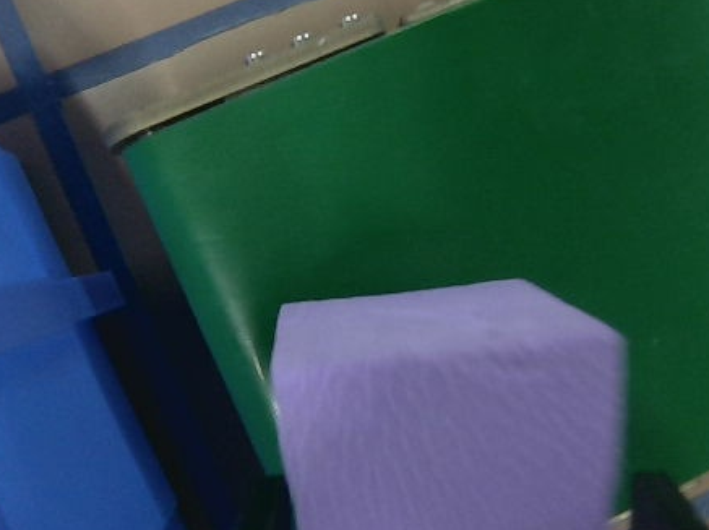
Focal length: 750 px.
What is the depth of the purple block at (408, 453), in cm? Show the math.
Physical span ≈ 6.5 cm
Endpoints: (283, 453), (618, 453)
Span in pixels = 618 - 283 = 335 px
Distance from the camera = focal length · physical span / span in pixels = 750 · 6.5 / 335 = 14.6 cm
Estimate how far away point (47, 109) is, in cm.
26.6
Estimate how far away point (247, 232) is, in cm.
20.1
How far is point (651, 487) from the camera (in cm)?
15.3
